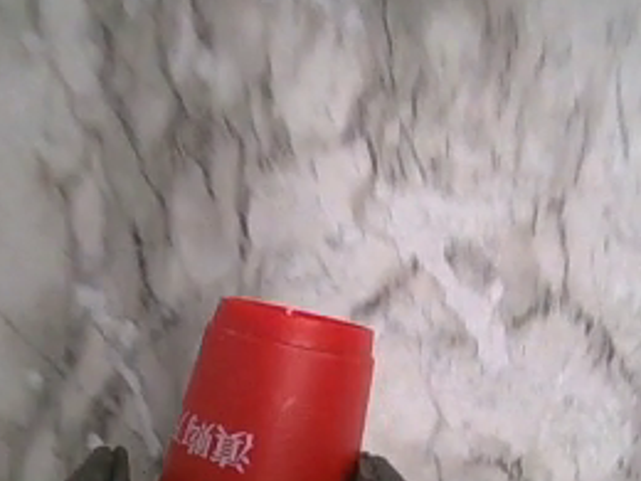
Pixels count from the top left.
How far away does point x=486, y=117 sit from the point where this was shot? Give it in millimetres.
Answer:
212 mm from the camera.
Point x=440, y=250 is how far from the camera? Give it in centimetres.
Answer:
About 21.2 cm.
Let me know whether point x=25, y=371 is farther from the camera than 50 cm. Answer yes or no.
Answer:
No
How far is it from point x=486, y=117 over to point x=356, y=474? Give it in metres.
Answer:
I get 0.100 m.
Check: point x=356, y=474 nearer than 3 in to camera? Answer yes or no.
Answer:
No
